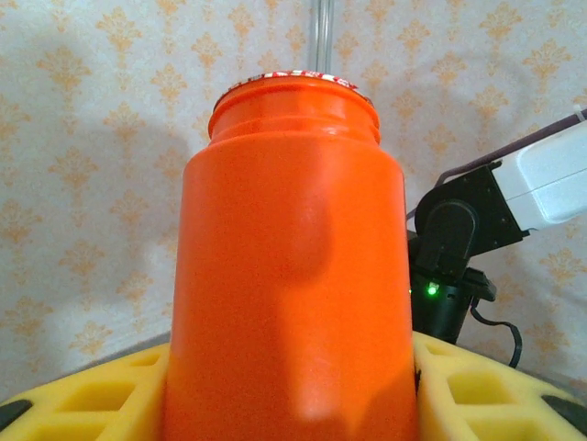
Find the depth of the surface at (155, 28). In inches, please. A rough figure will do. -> It's roughly 20 in from the lens.
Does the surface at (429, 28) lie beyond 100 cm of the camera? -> no
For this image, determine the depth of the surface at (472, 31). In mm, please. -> Depth: 586 mm.
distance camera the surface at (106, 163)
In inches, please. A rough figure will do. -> Depth: 20 in.
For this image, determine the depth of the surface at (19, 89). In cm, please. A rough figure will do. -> Somewhere near 41 cm.
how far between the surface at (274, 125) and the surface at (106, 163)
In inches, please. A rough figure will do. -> I'd say 20 in.
